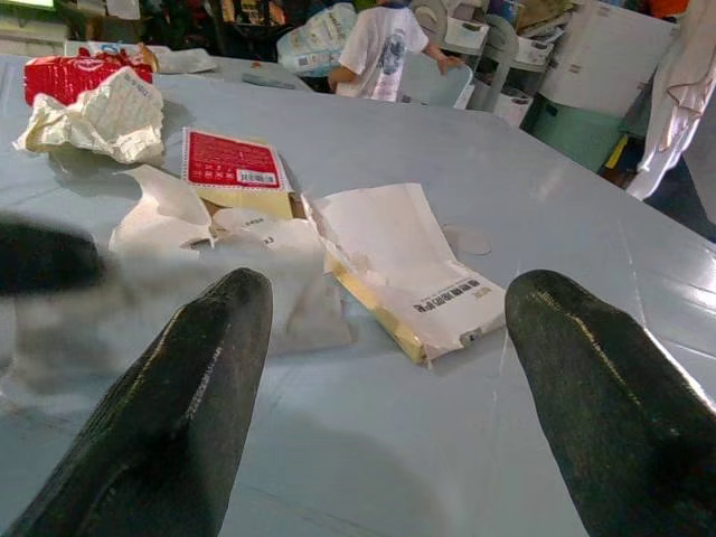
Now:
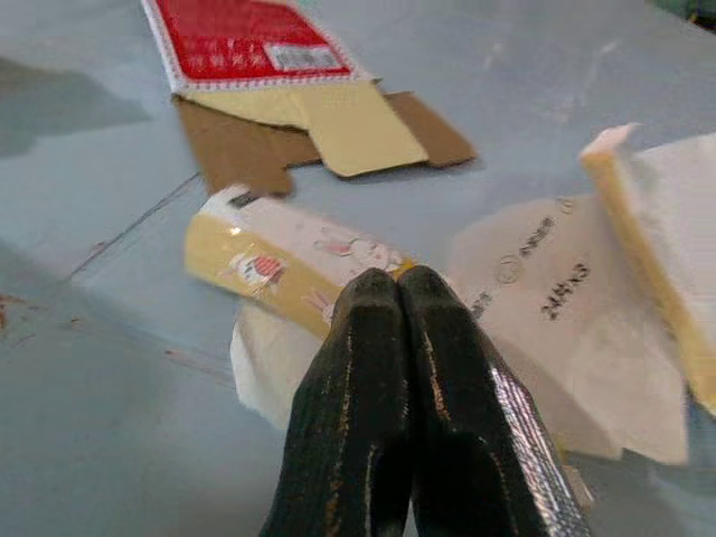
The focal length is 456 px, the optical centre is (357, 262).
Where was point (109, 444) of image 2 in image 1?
[178, 305]
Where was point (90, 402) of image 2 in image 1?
[171, 294]
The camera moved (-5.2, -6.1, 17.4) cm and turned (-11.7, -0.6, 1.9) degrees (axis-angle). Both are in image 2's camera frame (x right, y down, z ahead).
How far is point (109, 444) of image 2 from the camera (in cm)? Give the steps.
Same point in image 1: (178, 305)
Lens distortion: small
Corrected for the turn = (178, 305) rotated by (11.7, 0.6, -1.9) degrees = (183, 217)
Disparity in y = 217 - 444 = -227 px
Pixels from centre = 217 - 262 = -45 px
Depth = (focal length * move down - pixels from centre * move ahead) / disparity = (456 * (-6.1) - (-45) * 17.4) / (-227) = (-2781.6 - (-783)) / (-227) = -1998.6 / (-227) = 8.8 cm
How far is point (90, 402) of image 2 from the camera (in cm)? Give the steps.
Same point in image 1: (171, 294)
Lens distortion: small
Corrected for the turn = (171, 294) rotated by (11.7, 0.6, -1.9) degrees = (175, 207)
Disparity in y = 207 - 402 = -195 px
Pixels from centre = 207 - 262 = -55 px
Depth = (focal length * move down - pixels from centre * move ahead) / disparity = (456 * (-6.1) - (-55) * 17.4) / (-195) = (-2781.6 - (-957)) / (-195) = -1824.6 / (-195) = 9.4 cm
